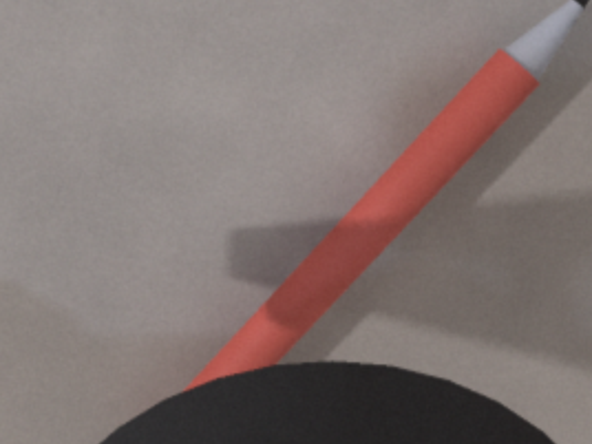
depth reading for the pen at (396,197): 18 cm
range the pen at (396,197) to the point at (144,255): 4 cm
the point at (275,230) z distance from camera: 19 cm
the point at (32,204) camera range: 18 cm
